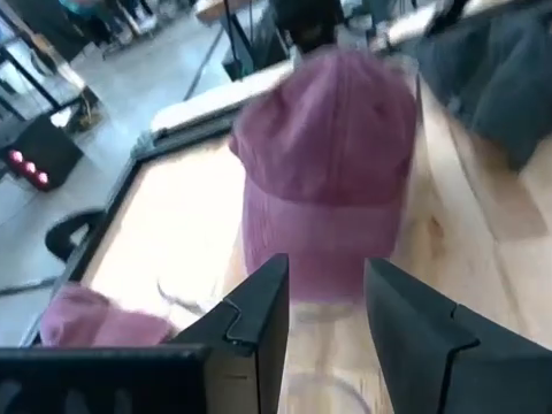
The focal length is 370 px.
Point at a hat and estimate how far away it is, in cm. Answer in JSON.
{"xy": [84, 322], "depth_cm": 37.1}
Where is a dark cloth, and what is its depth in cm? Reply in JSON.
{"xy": [531, 68], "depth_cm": 32.5}
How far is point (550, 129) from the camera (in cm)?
33.6
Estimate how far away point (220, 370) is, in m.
0.039
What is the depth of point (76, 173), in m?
3.243
